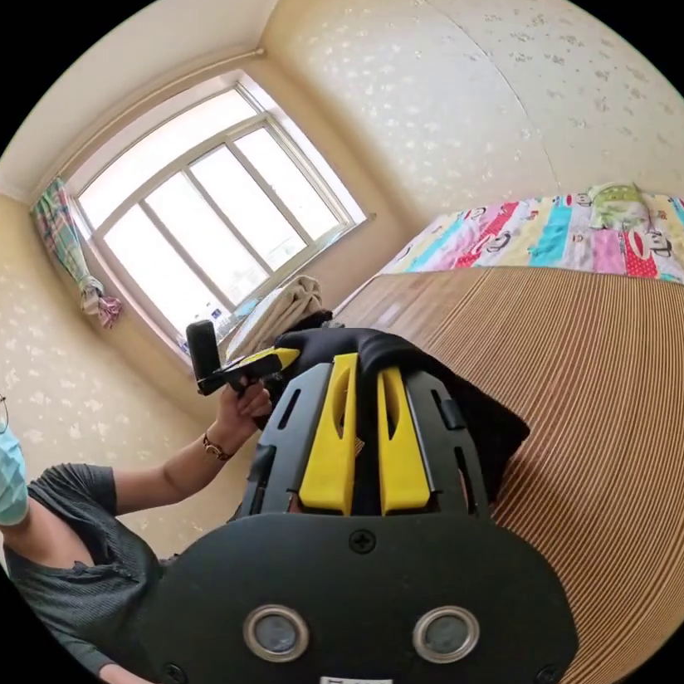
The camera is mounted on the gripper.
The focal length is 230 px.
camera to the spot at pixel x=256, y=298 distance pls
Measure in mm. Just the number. 1805
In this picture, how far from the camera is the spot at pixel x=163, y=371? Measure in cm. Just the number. 152.1
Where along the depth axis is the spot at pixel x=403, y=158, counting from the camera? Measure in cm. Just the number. 146.9
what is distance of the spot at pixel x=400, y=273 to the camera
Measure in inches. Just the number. 48.0
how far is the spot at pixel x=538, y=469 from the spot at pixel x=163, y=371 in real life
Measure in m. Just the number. 2.125
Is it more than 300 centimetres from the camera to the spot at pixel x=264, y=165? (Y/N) N
